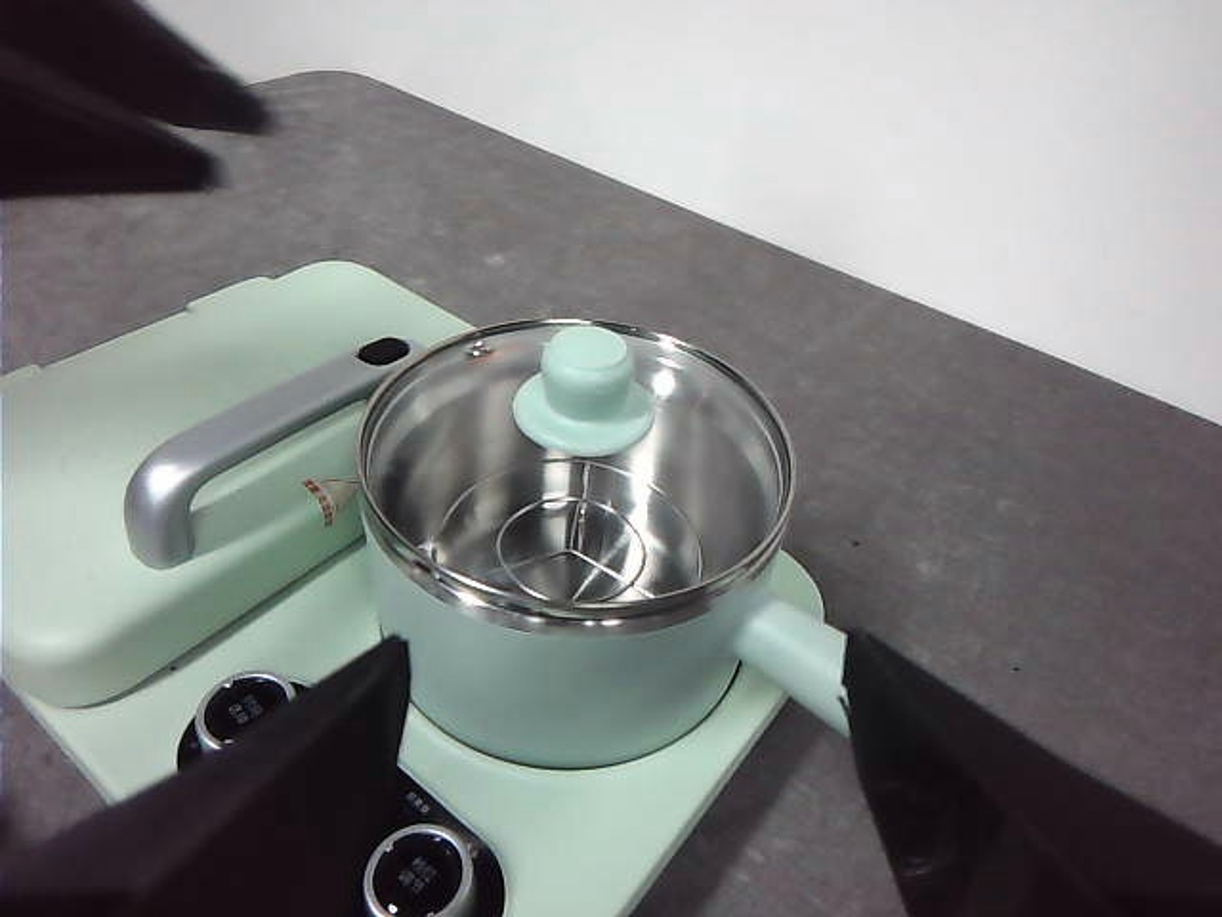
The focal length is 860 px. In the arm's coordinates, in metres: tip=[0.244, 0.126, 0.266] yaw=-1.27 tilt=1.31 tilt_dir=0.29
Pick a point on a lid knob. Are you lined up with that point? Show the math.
Lid knob: pixel (583, 405)
Going straight down, the gripper lands: below the image
Error right in the image ≈ -0.012 m
Error up in the image ≈ 0.156 m
Image right, in the arm's axes = (cos(yaw), sin(yaw)) = (cos(-1.27), sin(-1.27)) = (0.296, -0.955)
Image up, in the arm's axes = (-sin(yaw), cos(yaw)) = (0.955, 0.296)
Move = error right · image right + error up · image up = -0.012 · (0.296, -0.955) + 0.156 · (0.955, 0.296) = (0.145, 0.058) m
Goal = tip + move = (0.244, 0.126) + (0.145, 0.058) = (0.389, 0.184) m
Distance to move = √(0.145² + 0.058²) = 0.156 m
Lined up (within 0.02 m)? 0.156 ≥ 0.02, so no
